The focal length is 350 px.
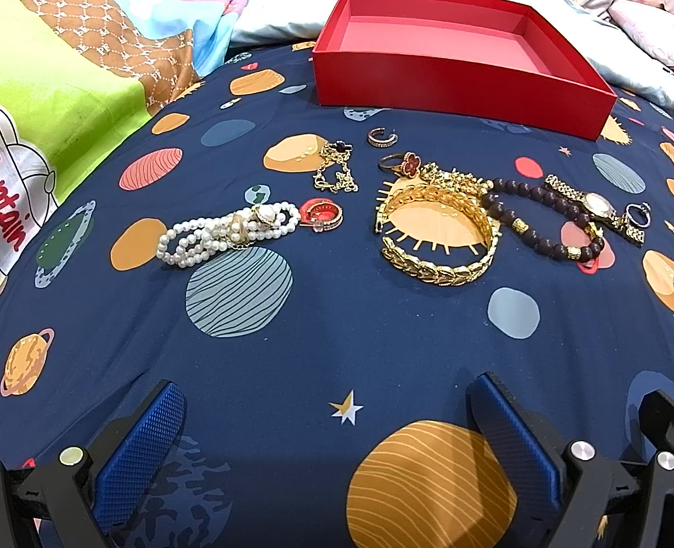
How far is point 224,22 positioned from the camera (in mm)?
385

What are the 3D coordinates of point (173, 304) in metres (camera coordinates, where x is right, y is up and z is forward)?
(-0.071, -0.013, 0.141)

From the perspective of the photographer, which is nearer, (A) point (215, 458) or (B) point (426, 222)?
(A) point (215, 458)

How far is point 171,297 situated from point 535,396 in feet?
0.504

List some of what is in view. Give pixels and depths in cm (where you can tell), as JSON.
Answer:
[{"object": "monkey blanket", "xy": [0, 216]}, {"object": "small ring", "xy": [637, 213]}, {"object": "empty red box", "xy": [450, 87], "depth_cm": 22.0}, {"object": "blue bedspread", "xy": [324, 339], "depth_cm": 12.9}, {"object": "gold watch", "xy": [594, 204], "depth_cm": 16.6}]

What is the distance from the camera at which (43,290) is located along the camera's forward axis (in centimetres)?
15.0

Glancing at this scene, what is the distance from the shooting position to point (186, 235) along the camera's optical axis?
0.167m

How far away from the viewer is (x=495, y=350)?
122 mm

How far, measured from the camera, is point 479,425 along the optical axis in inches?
4.01

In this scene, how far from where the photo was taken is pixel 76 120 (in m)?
0.209

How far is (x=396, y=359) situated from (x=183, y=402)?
0.078 m

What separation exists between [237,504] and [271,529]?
0.013 metres

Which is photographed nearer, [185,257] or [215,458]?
[215,458]

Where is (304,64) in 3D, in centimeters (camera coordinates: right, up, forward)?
(-3.3, 22.8, 33.4)

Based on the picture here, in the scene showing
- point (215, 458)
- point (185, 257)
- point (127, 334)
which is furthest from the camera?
point (185, 257)

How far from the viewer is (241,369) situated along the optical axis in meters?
0.122

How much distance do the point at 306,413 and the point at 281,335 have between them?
0.032m

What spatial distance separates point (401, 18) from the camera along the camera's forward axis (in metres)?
0.361
